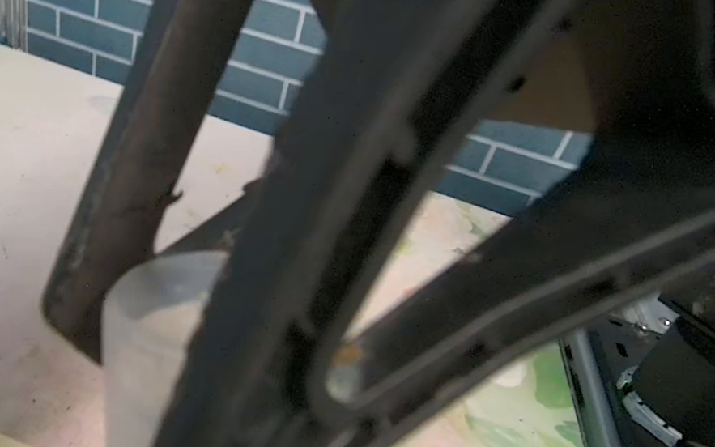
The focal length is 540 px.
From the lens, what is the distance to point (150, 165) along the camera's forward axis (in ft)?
0.202

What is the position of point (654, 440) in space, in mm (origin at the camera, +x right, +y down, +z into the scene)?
(179, 129, 418)

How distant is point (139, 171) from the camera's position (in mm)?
61

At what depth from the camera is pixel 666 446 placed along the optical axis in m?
0.417

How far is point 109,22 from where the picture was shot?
26.46 inches

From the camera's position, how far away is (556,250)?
6.8cm

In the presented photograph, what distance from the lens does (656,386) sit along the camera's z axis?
41.7 cm

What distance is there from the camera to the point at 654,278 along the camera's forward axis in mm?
73

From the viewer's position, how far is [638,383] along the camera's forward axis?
42.8 centimetres

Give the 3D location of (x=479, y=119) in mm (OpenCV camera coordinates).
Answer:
(9, -8, 51)

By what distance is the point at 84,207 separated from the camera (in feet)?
0.190
